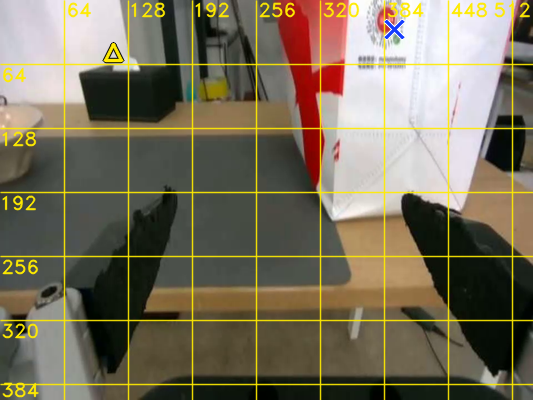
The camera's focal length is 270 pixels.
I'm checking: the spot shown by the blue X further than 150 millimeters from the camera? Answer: Yes
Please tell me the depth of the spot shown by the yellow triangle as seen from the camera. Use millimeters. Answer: 829
